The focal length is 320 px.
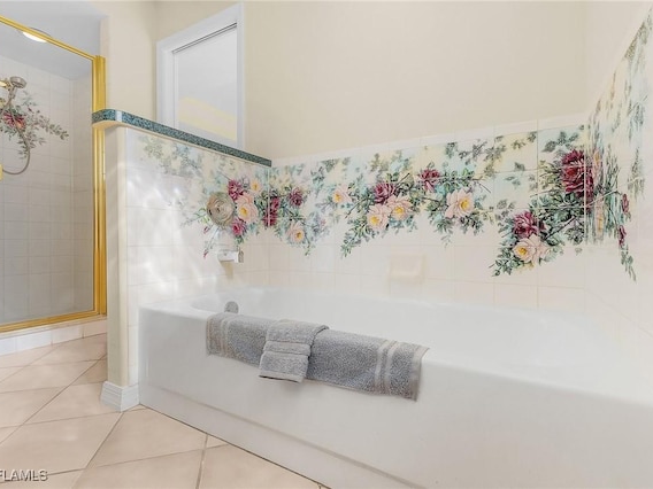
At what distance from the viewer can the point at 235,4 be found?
239cm

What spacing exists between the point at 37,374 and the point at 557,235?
9.25 feet

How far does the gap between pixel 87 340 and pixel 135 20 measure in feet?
8.57

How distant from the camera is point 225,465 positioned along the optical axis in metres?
1.14

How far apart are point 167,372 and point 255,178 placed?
1.29 m

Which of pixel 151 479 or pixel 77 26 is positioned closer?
pixel 151 479

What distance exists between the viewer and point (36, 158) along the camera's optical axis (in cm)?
258

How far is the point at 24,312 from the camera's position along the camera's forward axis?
2455 millimetres

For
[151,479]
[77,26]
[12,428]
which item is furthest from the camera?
[77,26]

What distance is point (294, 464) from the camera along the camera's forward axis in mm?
1090

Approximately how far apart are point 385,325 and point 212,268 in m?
1.05

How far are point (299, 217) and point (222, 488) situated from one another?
4.82ft

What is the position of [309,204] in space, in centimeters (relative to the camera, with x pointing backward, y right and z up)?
(-210, -11, 26)

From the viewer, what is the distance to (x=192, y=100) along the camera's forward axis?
11.1ft

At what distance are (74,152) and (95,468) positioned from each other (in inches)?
104

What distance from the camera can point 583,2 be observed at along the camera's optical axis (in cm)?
137

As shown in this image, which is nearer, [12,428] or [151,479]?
[151,479]

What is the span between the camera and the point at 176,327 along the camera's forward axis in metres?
1.42

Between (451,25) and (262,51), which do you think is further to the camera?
(262,51)

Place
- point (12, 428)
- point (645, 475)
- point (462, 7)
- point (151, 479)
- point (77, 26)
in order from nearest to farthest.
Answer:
point (645, 475) < point (151, 479) < point (12, 428) < point (462, 7) < point (77, 26)

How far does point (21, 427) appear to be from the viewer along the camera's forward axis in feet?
4.46

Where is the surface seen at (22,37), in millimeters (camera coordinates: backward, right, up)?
(-2419, -2205, 1506)

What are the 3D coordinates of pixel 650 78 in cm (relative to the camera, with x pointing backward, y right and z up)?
(-74, 76, 39)
